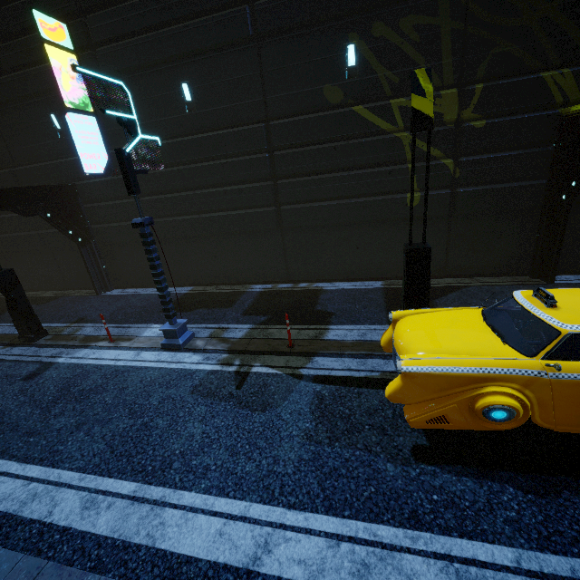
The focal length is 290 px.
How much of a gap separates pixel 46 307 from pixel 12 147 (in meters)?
7.20

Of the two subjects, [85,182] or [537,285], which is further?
[85,182]

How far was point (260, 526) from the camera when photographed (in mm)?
3756

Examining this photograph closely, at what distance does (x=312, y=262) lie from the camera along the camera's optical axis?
1167 cm

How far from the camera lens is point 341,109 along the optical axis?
367 inches

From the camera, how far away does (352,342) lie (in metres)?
7.43

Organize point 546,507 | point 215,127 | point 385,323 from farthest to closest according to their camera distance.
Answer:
point 215,127
point 385,323
point 546,507

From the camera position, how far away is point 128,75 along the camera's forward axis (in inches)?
414

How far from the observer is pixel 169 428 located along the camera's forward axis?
18.1ft

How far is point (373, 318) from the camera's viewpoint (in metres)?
8.48

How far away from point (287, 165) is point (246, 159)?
153 cm

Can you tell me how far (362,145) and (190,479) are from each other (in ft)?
32.7

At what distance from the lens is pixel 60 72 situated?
9.62m

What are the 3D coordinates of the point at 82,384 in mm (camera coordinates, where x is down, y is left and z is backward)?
(2337, 5132, -7156)

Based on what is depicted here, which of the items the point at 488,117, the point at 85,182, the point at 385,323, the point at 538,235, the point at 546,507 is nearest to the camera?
the point at 546,507

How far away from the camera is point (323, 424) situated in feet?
16.9

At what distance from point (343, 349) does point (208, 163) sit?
8.45 meters

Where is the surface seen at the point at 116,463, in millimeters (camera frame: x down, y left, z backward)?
(2941, 2941, -4914)

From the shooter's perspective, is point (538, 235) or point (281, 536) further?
point (538, 235)

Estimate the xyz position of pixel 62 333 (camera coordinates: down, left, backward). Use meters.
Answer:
(1.52, 8.01, -10.23)

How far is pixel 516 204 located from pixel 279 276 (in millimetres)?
8470

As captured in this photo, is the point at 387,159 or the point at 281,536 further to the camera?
the point at 387,159

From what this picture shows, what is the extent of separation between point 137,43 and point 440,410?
13704mm
